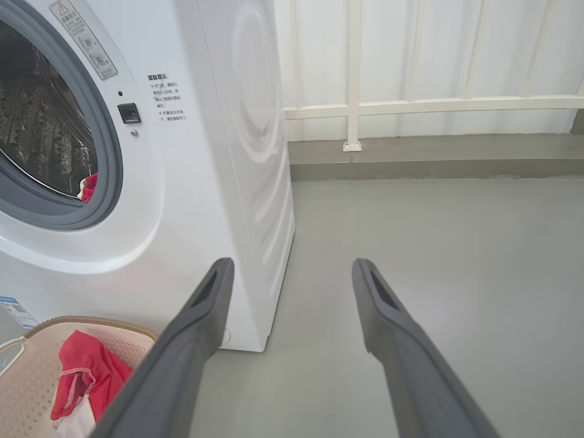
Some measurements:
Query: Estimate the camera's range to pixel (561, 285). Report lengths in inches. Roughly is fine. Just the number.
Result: 27
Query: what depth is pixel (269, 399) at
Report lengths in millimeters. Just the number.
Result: 516
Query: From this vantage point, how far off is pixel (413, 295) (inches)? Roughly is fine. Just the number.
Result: 27
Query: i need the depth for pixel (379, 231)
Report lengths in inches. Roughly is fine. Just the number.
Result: 36
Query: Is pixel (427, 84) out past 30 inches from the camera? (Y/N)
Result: Y
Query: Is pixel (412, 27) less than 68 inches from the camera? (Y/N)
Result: Y
